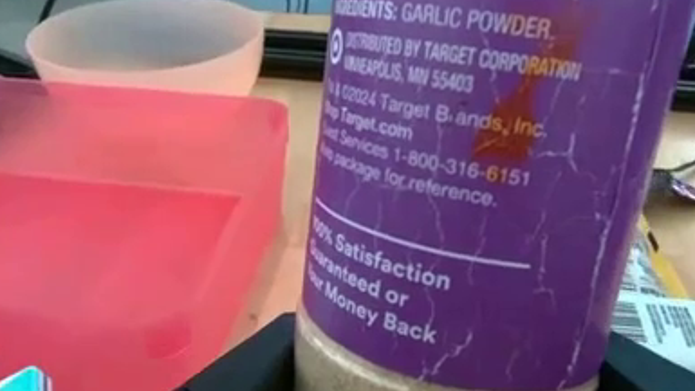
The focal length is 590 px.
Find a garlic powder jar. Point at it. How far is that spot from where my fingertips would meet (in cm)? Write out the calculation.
Where the fingertips would meet: pixel (418, 329), depth ≈ 11.0 cm
Garlic powder jar: pixel (486, 168), depth ≈ 6.6 cm
Forward = object depth - fingertip depth = 6.6 - 11.0 = -4.4 cm
Right of the fingertips ≈ 0.4 cm
Down from the fingertips ≈ -2.6 cm
Straight-line distance = √(forward² + right² + down²) = √((-4.4)² + 0.4² + (-2.6)²) = 5.1 cm
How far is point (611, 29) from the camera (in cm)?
6.2
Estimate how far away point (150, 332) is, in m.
0.22
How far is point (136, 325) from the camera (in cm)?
21.4
